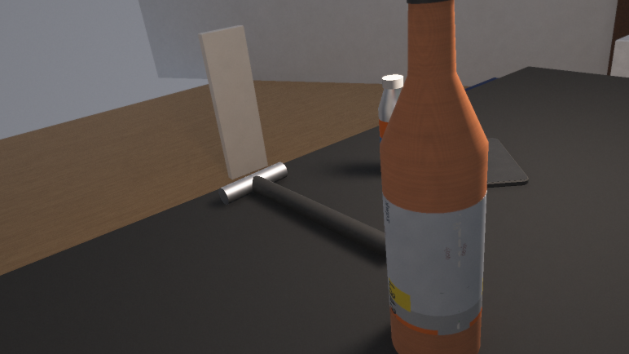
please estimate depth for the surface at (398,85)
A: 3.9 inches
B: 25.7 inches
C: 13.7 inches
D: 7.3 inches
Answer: B
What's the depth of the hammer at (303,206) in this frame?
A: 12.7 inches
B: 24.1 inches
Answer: B
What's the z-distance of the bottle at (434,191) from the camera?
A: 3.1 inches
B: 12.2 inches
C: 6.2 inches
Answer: B
